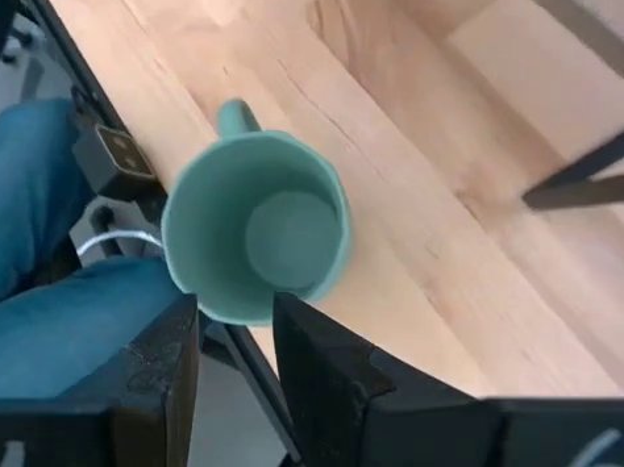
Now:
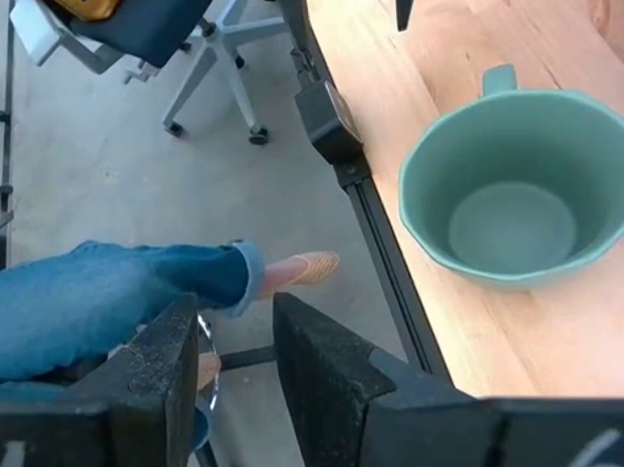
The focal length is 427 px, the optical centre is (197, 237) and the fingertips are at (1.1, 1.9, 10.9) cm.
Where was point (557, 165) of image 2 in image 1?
[304, 177]
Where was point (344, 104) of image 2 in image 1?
[126, 141]
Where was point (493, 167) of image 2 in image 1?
[261, 186]
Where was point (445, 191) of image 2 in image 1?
[225, 219]
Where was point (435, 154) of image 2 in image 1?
[193, 201]
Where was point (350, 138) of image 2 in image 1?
[134, 179]
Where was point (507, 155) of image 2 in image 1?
[266, 176]
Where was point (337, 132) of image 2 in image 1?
[118, 178]
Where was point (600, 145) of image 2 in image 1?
[317, 169]
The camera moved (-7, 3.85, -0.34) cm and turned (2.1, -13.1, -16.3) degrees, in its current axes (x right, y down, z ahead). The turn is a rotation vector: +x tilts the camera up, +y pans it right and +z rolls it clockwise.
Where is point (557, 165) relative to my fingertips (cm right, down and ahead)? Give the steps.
In image 1: (304, 177)
Lens distortion: small
Corrected for the turn = (304, 177) rotated by (-2.1, 13.1, 16.3) degrees = (426, 238)
Shift in x = 426 − 557 = -131 px
Pixels from centre = 426 − 197 = 229 px
Depth = (focal length × move right − pixels from centre × move ahead) / shift = (427 × (-7) − 229 × (-0.34)) / (-131) = (-2989 − (-77.86)) / (-131) = -2911.14 / (-131) = 22.2 cm
Right of the camera ≈ 19.0 cm
Down from the camera ≈ -3.8 cm
Offset = (right, down, depth) − fingertips = (19.0, -3.8, 22.2) − (1.1, 1.9, 10.9) = (17.9, -5.7, 11.3) cm
Between the fingers? no
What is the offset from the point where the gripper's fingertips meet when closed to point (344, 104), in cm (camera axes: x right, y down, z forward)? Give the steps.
In image 1: (126, 141)
Lens distortion: small
Corrected for the turn = (126, 141) rotated by (-2.1, 13.1, 16.3) degrees = (250, 155)
Shift in x = 250 − 344 = -94 px
Pixels from centre = 250 − 197 = 53 px
Depth = (focal length × move right − pixels from centre × move ahead) / shift = (427 × (-7) − 53 × (-0.34)) / (-94) = (-2989 − (-18.02)) / (-94) = -2970.98 / (-94) = 31.6 cm
Right of the camera = (x − centre x) × depth / focal length = (344 − 197) × 31.6 / 427 = 10.9 cm
Down from the camera = (y − centre y) × depth / focal length = (104 − 237) × 31.6 / 427 = -9.8 cm
Offset = (right, down, depth) − fingertips = (10.9, -9.8, 31.6) − (1.1, 1.9, 10.9) = (9.8, -11.7, 20.7) cm
Between the fingers? no
